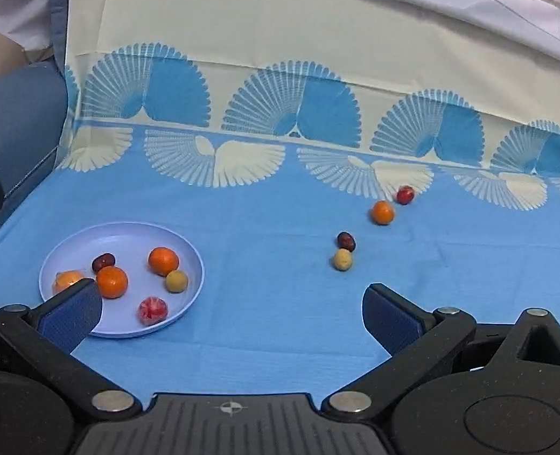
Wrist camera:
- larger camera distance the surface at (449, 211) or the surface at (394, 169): the surface at (394, 169)
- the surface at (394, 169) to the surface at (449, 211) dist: 156 millimeters
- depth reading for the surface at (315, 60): 731 millimeters
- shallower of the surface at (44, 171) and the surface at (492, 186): the surface at (44, 171)
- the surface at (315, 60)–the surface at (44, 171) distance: 550 millimeters
